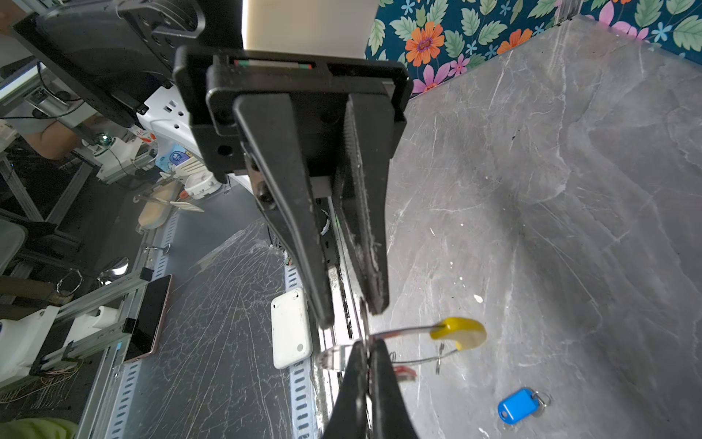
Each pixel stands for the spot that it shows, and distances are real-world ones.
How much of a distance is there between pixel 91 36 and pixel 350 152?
236 mm

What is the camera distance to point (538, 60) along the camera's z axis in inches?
22.56

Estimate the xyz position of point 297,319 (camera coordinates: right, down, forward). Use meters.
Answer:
(-0.117, 0.168, 0.408)

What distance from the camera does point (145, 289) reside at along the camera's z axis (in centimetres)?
59.2

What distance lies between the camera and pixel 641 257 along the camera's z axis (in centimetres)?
32.9

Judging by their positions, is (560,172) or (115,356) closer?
(560,172)

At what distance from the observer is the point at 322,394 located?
14.34 inches

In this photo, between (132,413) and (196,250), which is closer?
(132,413)

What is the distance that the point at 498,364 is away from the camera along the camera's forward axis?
1.056ft

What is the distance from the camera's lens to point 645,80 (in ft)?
1.505

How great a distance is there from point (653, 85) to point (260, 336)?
834 millimetres

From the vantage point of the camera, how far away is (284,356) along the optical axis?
0.385 metres

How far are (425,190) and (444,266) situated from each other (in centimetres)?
15.1

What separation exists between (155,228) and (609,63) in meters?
1.173

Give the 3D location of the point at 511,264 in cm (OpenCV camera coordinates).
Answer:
(21.8, 7.5, 37.7)

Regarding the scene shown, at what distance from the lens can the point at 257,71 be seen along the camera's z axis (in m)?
0.098

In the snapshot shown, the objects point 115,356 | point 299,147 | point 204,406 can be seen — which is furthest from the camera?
point 115,356

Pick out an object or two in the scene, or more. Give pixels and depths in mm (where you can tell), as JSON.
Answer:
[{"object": "blue tag", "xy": [518, 404], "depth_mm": 294}, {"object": "yellow sleeve", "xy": [460, 332]}]
